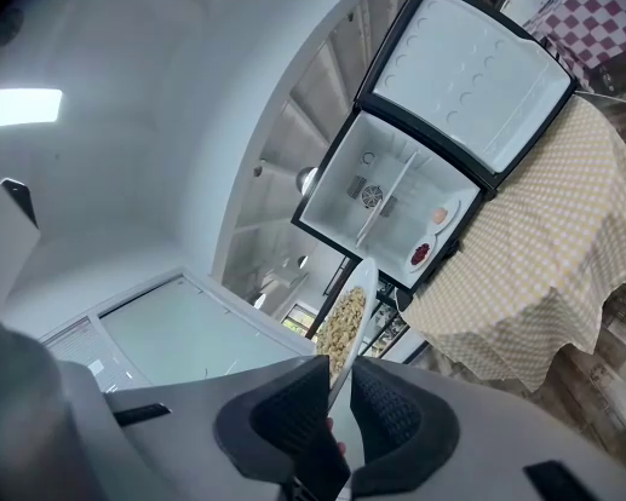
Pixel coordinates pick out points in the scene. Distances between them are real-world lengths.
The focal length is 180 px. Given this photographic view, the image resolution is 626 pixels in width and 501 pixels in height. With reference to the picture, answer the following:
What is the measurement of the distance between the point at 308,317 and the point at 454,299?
4686mm

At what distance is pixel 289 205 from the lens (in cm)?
535.9

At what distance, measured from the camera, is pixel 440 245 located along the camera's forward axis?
47.3 centimetres

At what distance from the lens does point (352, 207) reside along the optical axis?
722mm

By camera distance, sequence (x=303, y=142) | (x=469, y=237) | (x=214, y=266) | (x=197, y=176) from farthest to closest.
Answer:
(x=303, y=142) > (x=214, y=266) > (x=197, y=176) > (x=469, y=237)

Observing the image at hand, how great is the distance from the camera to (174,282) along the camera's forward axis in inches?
64.32

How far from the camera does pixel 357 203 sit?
71.3 cm

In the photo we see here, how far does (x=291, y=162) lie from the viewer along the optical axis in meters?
4.746

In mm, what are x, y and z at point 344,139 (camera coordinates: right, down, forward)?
(83, -322, 489)

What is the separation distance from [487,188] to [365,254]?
414 millimetres

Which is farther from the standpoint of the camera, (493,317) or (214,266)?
(214,266)

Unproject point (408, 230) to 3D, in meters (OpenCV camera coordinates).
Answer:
(0.379, -0.086, 0.671)

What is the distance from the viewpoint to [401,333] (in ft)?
4.441

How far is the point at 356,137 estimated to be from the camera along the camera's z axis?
1.734ft

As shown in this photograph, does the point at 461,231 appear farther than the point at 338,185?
No

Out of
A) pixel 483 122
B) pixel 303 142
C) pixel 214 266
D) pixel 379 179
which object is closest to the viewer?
pixel 483 122

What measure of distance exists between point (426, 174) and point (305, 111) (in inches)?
177.52

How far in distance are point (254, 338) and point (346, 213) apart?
1384mm

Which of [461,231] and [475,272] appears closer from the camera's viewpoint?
[475,272]

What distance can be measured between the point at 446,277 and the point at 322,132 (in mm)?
5698

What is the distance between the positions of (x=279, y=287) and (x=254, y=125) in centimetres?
411.4

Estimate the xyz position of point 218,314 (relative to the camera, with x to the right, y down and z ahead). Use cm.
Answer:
(-88.7, 56.8, 157.1)

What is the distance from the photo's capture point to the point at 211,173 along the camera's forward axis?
5.385 feet
